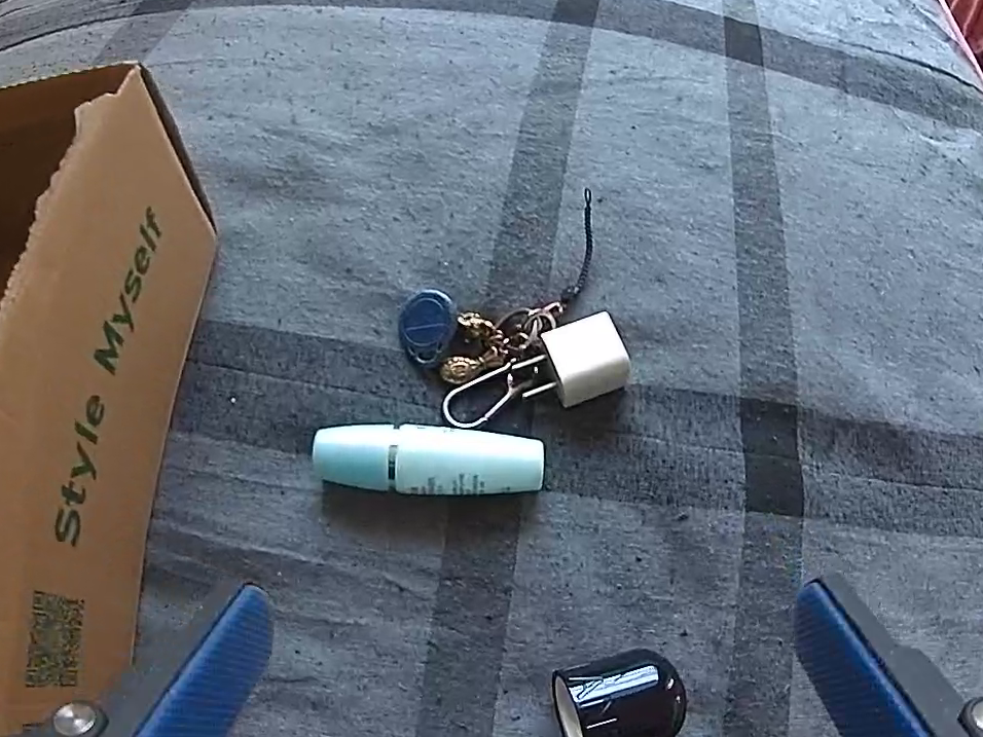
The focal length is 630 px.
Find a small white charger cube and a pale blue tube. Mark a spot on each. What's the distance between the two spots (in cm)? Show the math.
Small white charger cube: at (588, 361), depth ~ 24.9 cm
Pale blue tube: at (429, 461), depth ~ 22.9 cm
Gap in the image plane ~ 7.1 cm
Depth gap = 24.9 - 22.9 = 2.0 cm
Total distance = sqrt(gap in the image plane**2 + depth gap**2) = sqrt(7.1**2 + 2.0**2) = 7.4 cm
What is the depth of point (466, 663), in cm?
22.0
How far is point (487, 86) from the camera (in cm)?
33.0
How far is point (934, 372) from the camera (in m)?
0.284
